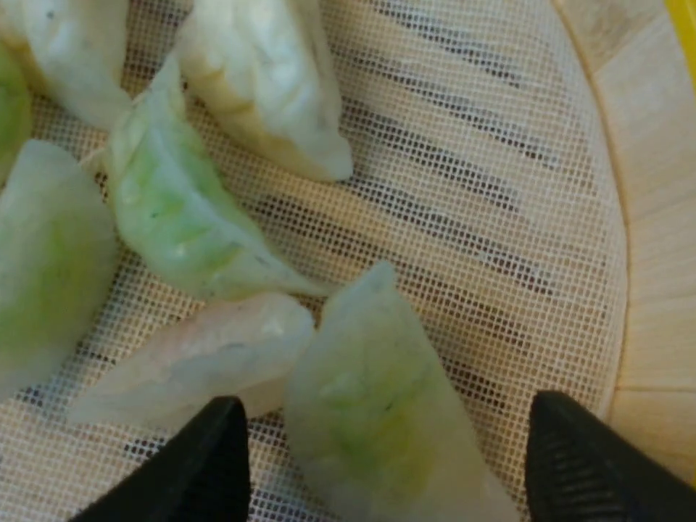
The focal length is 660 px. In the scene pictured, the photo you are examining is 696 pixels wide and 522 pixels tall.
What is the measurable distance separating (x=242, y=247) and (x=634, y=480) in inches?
2.88

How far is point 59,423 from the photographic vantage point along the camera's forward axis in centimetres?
12.7

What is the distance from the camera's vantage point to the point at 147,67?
0.146 meters

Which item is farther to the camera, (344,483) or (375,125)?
(375,125)

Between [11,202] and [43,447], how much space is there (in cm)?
4.6

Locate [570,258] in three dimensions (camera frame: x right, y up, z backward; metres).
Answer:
(0.049, 0.001, -0.145)

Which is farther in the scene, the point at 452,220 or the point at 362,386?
the point at 452,220

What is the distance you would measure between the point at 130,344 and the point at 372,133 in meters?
0.068

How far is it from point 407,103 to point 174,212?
6.2 centimetres

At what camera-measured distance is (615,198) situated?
0.148 metres

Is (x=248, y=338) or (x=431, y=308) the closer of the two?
(x=248, y=338)

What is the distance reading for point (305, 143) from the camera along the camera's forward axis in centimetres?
13.2

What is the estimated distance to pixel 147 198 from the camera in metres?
0.119

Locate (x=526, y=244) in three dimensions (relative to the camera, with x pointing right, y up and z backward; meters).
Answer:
(0.040, 0.004, -0.146)

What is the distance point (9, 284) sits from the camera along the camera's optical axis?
11.6 cm

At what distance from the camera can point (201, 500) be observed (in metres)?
0.090

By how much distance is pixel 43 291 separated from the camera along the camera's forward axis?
12.0cm

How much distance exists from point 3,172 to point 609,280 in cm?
12.5

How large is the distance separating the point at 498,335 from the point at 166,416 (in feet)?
0.229

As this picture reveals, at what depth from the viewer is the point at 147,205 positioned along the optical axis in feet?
0.391

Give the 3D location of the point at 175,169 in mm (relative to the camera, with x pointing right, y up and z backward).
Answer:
(-30, 16, -117)
